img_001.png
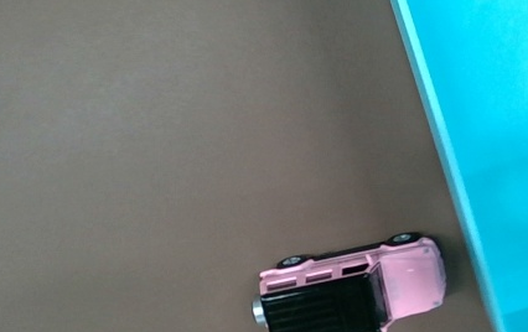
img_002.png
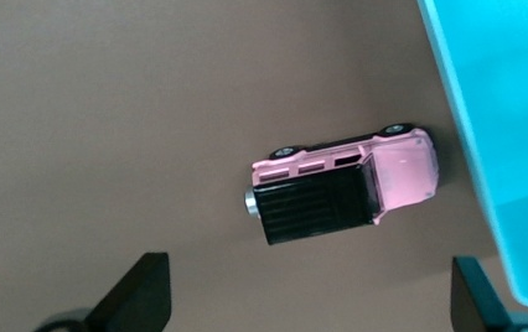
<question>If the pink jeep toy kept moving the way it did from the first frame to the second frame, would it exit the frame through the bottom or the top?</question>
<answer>the top</answer>
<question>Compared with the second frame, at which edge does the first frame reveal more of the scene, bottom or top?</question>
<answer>top</answer>
